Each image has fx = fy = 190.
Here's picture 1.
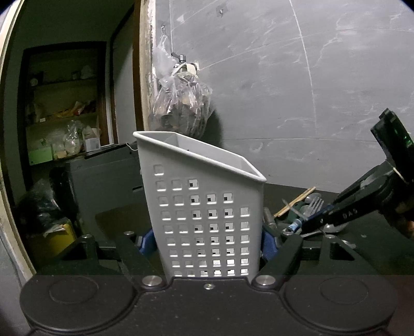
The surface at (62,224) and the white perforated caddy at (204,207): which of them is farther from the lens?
The surface at (62,224)
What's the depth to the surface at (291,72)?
0.456 metres
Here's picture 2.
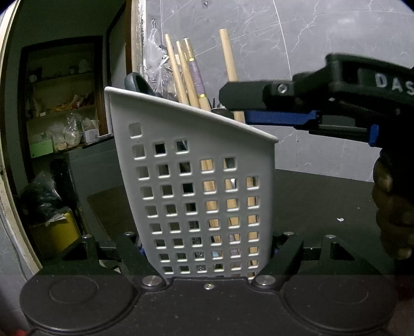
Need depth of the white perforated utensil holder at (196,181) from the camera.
0.089 metres
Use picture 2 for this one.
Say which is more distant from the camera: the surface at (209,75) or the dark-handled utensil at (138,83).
The surface at (209,75)
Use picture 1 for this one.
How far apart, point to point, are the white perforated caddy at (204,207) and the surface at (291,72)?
0.526 metres
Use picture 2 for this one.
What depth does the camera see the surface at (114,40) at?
1.314 metres
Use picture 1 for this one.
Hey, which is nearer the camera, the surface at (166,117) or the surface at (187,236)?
The surface at (187,236)
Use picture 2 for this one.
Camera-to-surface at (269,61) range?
0.473 metres
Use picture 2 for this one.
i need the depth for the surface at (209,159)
0.086 metres
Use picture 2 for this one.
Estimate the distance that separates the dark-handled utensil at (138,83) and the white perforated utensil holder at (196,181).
0.074 metres
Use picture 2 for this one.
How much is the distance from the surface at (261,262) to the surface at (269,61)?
0.557 metres
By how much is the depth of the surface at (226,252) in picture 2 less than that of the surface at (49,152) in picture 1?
1.176 metres
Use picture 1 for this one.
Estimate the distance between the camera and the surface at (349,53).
0.316 metres
